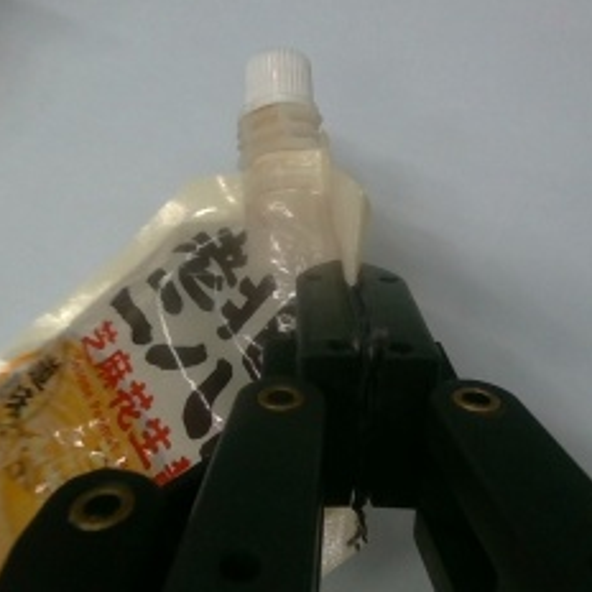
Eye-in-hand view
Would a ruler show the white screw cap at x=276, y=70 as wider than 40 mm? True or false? False.
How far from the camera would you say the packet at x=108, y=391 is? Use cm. Around 10.5 cm.
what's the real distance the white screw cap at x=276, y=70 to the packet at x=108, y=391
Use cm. Around 8.0 cm.
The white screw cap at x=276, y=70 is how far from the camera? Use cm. Around 12.8 cm.
